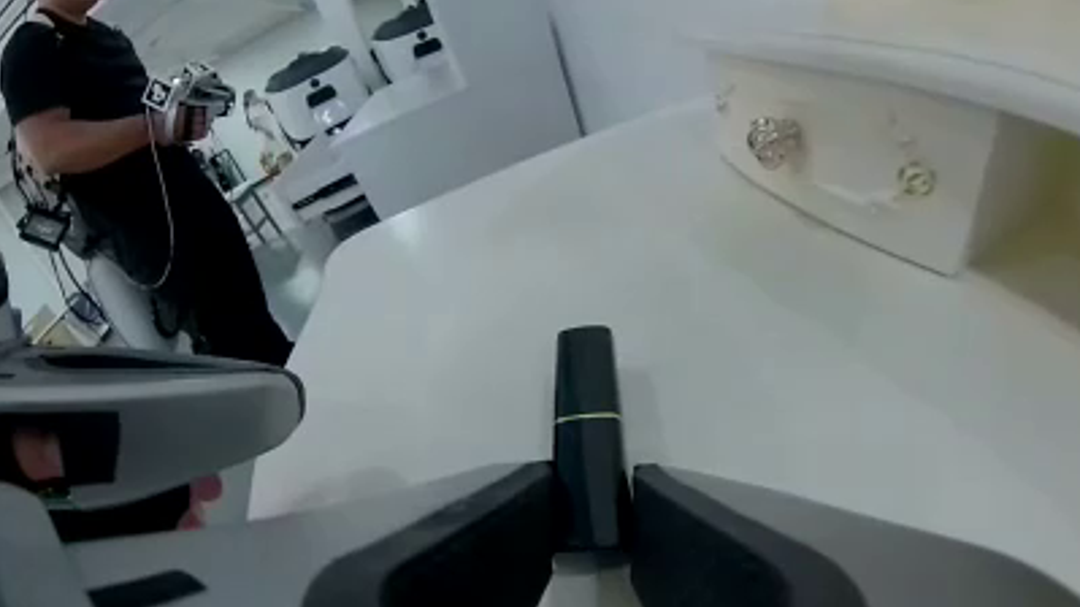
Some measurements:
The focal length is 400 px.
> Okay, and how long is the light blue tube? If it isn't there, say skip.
skip
